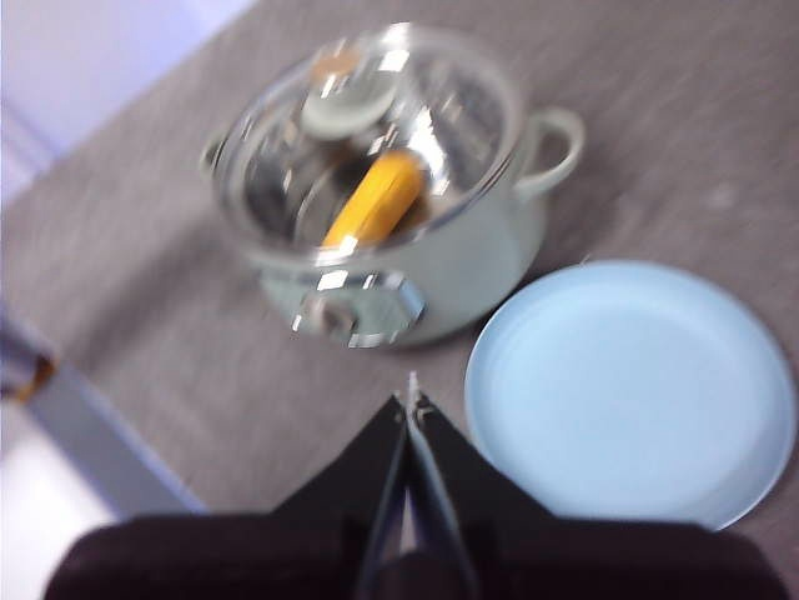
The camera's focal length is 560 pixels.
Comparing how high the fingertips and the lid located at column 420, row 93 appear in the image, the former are lower.
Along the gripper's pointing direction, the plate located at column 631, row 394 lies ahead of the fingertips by 218 millimeters.
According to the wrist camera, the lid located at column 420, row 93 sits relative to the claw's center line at 62 millimeters up.
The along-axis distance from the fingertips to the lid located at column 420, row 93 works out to 391 millimeters.
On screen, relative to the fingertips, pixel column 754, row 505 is lower.
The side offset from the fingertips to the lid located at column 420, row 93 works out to 10 millimeters right.
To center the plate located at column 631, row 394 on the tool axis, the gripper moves 151 millimeters right and 127 millimeters down.
